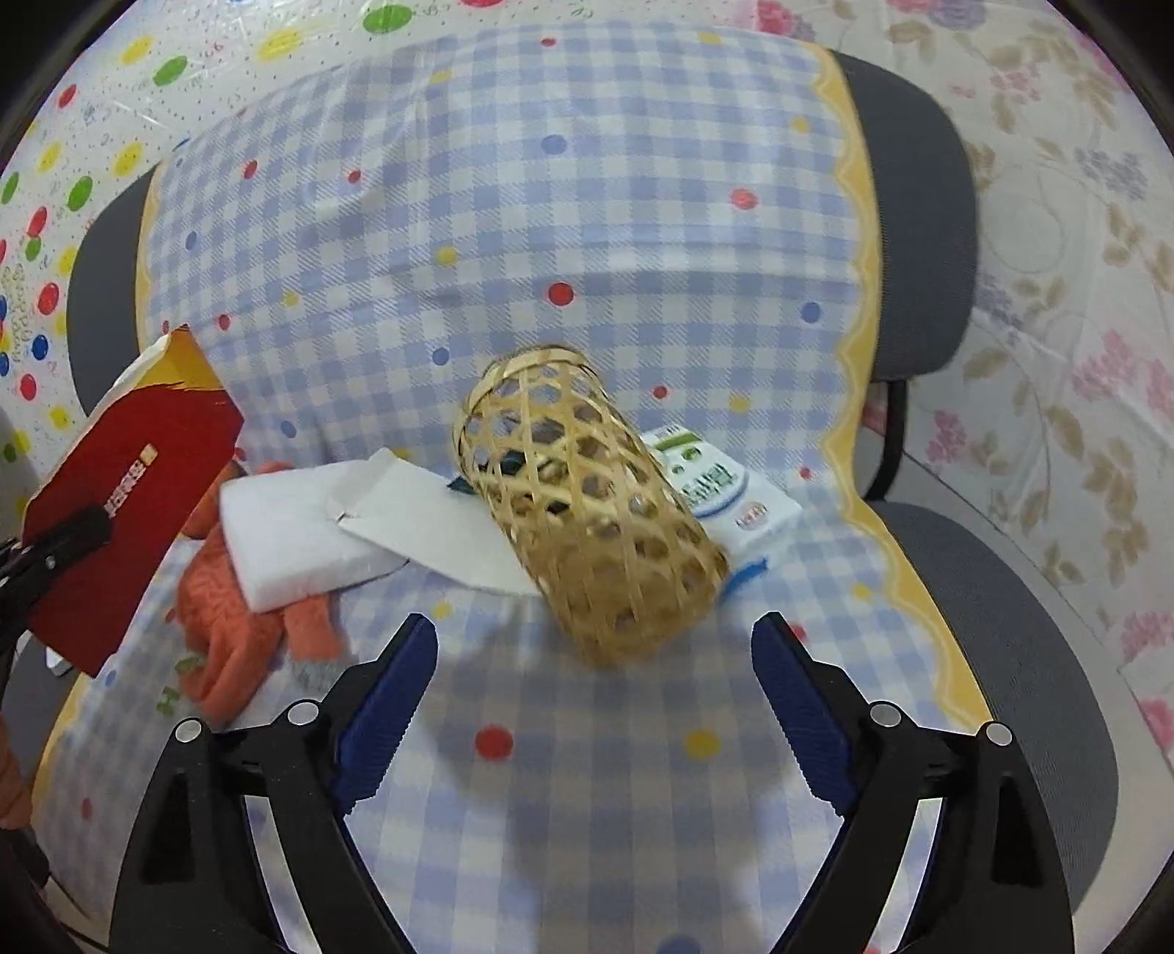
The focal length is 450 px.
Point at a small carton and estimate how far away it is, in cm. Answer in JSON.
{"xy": [717, 491], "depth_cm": 24.7}
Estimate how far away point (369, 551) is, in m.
0.218
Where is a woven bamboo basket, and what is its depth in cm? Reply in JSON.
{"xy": [588, 513], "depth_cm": 16.8}
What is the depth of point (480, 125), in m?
0.199
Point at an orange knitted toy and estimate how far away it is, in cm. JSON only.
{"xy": [228, 630], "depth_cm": 16.0}
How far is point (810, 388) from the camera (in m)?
0.280
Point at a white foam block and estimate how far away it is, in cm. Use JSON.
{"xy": [295, 535], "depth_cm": 19.5}
